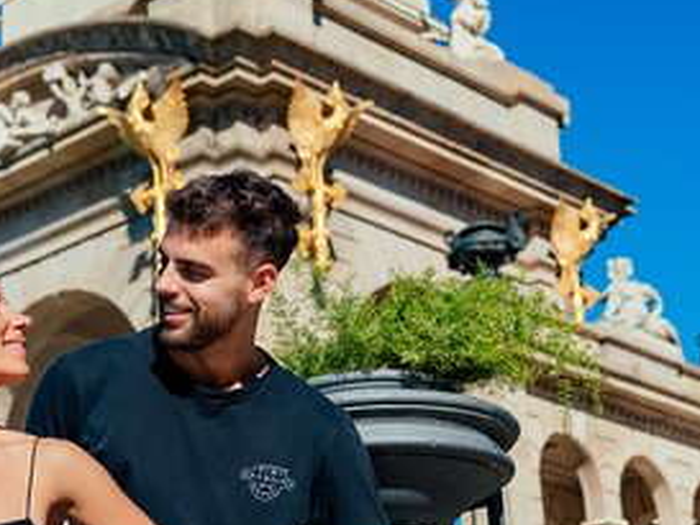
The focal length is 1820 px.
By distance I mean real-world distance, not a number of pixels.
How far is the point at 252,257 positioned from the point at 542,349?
6303 mm

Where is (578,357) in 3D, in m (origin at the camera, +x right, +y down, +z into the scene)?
(1.35, 0.57, 11.04)

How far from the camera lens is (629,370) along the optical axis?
25.8 m

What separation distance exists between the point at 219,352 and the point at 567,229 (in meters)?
23.6

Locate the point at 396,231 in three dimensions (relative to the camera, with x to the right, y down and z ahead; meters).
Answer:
(0.61, -0.41, 24.50)

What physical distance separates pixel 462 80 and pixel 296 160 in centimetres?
536

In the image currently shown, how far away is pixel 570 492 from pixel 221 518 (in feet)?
80.0

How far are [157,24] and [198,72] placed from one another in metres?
1.02

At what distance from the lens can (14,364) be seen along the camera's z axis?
154 inches

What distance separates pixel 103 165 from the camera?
24.1 meters

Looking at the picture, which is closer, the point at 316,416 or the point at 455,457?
the point at 316,416

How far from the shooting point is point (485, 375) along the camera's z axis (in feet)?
29.3

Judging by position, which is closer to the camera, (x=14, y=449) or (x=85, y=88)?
(x=14, y=449)

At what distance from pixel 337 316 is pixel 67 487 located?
19.8 feet

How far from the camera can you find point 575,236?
90.7 feet

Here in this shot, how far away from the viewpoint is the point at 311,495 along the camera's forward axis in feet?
14.1

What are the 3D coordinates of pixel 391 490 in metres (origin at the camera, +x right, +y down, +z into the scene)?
(0.17, 0.95, 7.65)

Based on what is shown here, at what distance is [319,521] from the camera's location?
433cm

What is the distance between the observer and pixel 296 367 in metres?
10.4

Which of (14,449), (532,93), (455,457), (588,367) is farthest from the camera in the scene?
(532,93)

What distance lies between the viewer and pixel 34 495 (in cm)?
372

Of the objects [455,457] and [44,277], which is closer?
[455,457]

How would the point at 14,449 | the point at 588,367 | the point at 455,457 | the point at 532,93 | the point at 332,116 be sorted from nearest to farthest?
the point at 14,449 < the point at 455,457 < the point at 588,367 < the point at 332,116 < the point at 532,93
